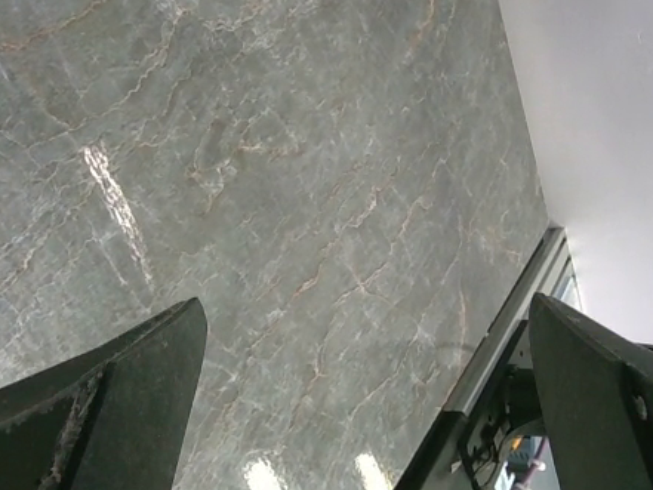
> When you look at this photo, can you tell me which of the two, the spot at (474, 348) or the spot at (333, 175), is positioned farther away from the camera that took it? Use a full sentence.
Of the spot at (474, 348) and the spot at (333, 175), the camera is farther from the spot at (474, 348).
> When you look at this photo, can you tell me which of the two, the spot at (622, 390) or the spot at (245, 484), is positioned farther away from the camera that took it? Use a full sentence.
Of the spot at (622, 390) and the spot at (245, 484), the camera is farther from the spot at (245, 484).
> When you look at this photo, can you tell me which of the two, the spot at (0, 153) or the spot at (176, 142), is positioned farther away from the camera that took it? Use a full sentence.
Of the spot at (0, 153) and the spot at (176, 142), the camera is farther from the spot at (176, 142).
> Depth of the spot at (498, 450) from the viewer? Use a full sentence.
The depth of the spot at (498, 450) is 511 mm.
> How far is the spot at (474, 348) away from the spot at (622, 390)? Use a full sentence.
Measured point to point, the spot at (474, 348) and the spot at (622, 390) are 446 mm apart.
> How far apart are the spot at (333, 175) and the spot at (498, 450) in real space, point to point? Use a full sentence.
A straight line from the spot at (333, 175) to the spot at (498, 450) would be 306 mm long.
